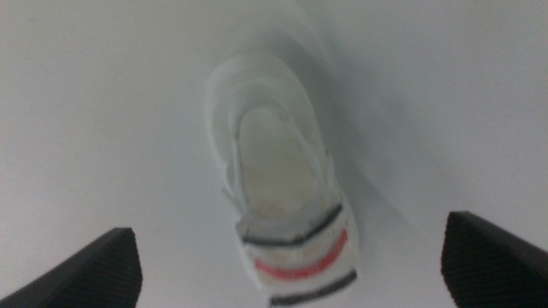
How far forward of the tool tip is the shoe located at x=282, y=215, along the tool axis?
61mm

